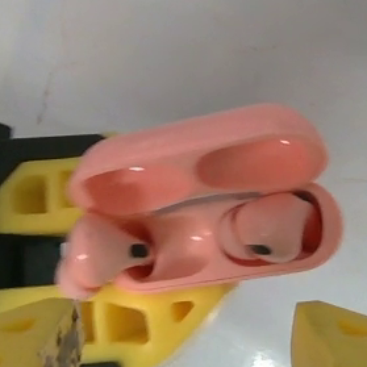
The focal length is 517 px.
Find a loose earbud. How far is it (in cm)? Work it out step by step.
Pixel: (97, 252)
Opposite edges: (57, 272), (128, 233)
Apparent span = √((128 - 57)² + (272 - 233)²) = 81 px
True span ≈ 1.9 cm
Depth = focal length × true span / apparent span = 517 × 1.9 / 81 = 12.1 cm
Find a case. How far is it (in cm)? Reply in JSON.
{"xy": [208, 168], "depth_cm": 11.6}
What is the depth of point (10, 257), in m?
0.16
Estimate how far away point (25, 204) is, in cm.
14.5
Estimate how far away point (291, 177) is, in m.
0.11
